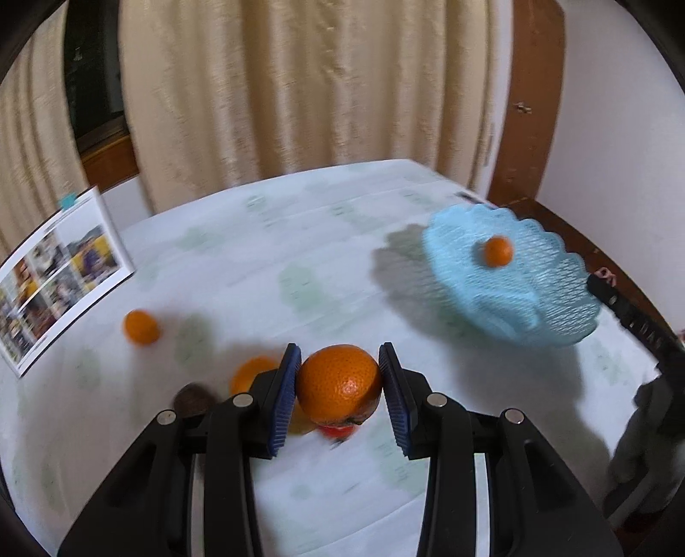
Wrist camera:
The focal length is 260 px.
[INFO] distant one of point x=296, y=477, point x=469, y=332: point x=469, y=332
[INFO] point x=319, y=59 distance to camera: 18.7 in
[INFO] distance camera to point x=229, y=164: 19.8 in
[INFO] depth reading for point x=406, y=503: 4.9 in
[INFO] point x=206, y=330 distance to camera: 9.0 in
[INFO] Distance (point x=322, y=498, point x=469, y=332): 7.4 in
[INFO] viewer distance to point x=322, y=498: 5.1 in
